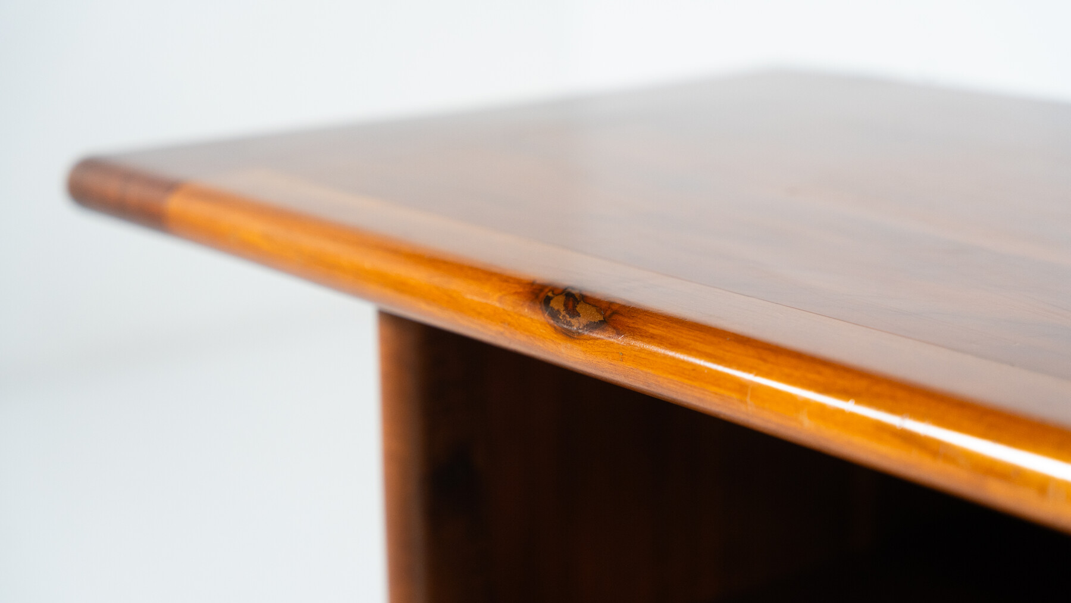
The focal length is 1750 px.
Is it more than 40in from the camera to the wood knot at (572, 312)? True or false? false
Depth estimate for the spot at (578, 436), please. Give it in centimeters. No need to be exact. 75
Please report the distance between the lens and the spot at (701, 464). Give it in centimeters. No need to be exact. 80
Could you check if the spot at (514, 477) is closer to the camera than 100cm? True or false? true
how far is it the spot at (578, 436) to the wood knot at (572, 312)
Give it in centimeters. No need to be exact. 22
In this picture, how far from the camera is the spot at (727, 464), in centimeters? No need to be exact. 81
